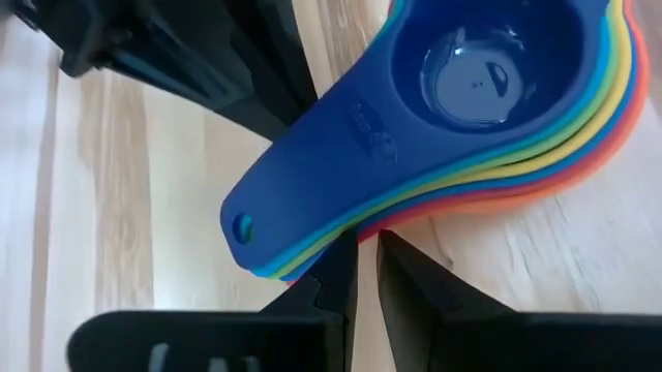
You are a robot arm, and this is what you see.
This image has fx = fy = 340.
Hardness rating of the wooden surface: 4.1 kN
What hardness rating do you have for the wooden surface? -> The wooden surface's hardness rating is 4.1 kN.
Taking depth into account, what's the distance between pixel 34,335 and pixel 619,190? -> About 33.8 centimeters
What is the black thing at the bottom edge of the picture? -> Part of the gripper
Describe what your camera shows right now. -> A nested stack of colorful plastic measuring cups, with a dark blue one on top, sits over a light wood-grain surface. Black gripper parts reach in from the upper left and from the bottom, close to the handle end of the stack.
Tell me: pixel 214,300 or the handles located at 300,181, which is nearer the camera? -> The handles located at 300,181
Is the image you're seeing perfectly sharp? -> No, it looks somewhat soft and blurry, especially toward the left side.
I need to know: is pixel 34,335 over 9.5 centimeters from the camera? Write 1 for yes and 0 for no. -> 1
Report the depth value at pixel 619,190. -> About 13.6 centimeters
